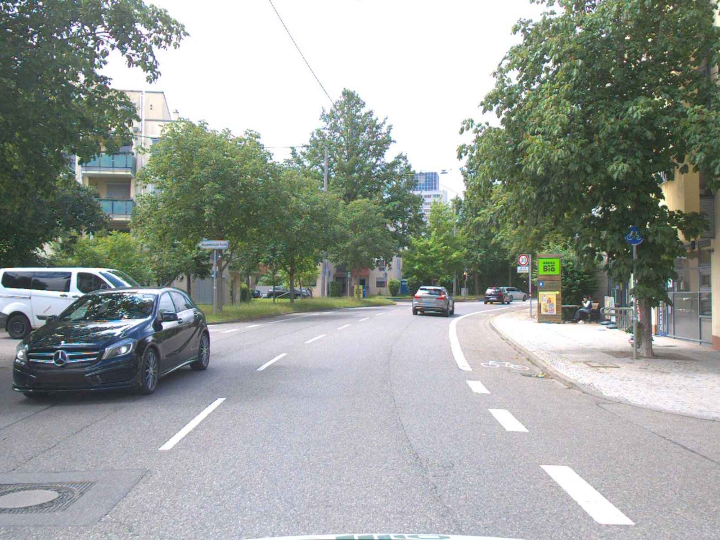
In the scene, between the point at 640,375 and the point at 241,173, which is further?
the point at 241,173

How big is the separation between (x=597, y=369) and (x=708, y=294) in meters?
7.30

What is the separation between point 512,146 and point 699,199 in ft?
18.2

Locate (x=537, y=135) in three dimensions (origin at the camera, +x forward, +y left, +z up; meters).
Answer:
(16.98, -4.15, 2.99)

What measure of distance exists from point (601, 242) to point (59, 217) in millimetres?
20105

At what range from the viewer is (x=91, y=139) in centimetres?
1532

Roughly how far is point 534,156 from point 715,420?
7.24 meters

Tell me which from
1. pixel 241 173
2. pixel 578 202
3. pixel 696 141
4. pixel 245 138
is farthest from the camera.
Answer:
pixel 245 138

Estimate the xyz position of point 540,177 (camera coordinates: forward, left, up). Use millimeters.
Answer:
(17350, -4298, 2090)

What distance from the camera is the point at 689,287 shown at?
80.0 ft

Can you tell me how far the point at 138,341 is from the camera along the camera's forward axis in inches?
388

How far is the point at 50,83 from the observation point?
1170 cm

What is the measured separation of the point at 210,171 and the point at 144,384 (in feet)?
79.2

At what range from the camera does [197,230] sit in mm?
31738

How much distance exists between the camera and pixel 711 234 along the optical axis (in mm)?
18901

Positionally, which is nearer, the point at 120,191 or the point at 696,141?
the point at 696,141

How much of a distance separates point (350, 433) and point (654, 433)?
3.37 metres

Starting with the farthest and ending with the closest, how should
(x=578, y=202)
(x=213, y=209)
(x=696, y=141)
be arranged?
(x=213, y=209), (x=578, y=202), (x=696, y=141)

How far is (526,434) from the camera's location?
24.9 ft

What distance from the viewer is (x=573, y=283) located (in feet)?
115

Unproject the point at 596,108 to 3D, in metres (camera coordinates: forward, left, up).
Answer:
(15.75, -5.11, 3.33)

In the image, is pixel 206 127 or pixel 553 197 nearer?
pixel 553 197

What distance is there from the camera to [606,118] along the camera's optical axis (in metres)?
15.5
